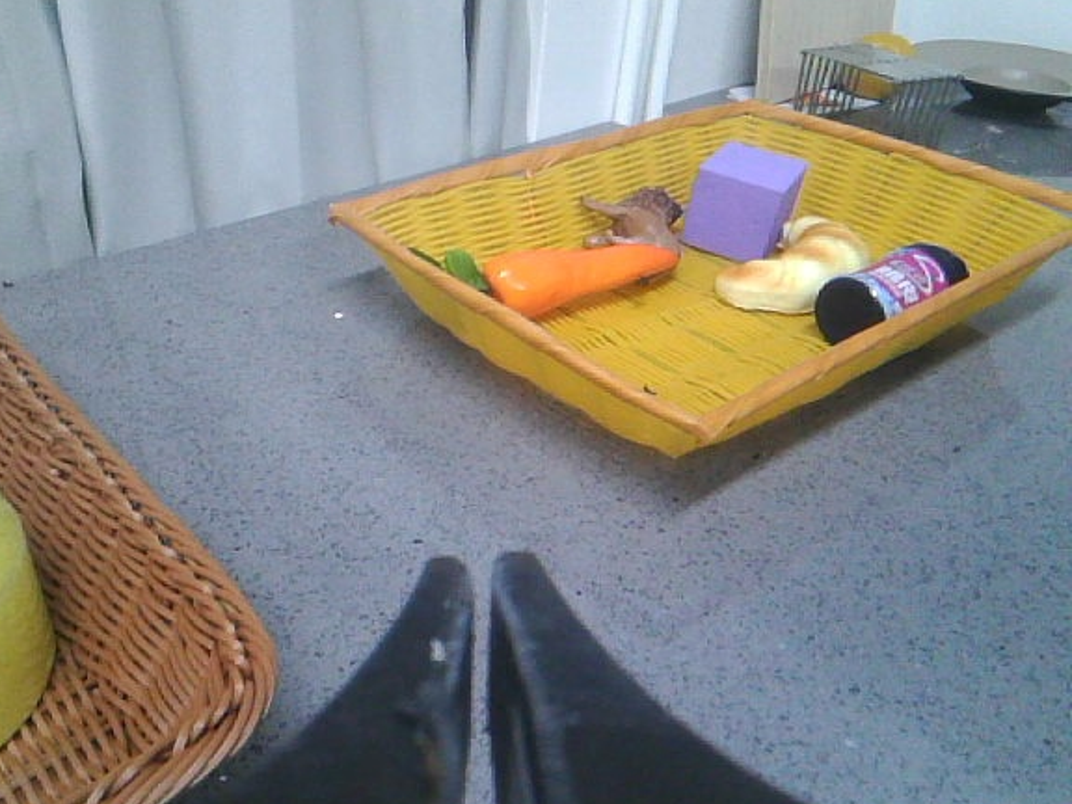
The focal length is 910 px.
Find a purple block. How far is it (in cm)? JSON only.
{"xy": [747, 185], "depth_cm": 60.6}
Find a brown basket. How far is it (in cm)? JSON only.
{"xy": [164, 678], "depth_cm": 29.9}
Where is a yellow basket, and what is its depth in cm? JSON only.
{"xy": [672, 367], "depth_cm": 52.5}
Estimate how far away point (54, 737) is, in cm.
30.2
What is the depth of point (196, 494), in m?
0.424
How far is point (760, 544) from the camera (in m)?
0.422
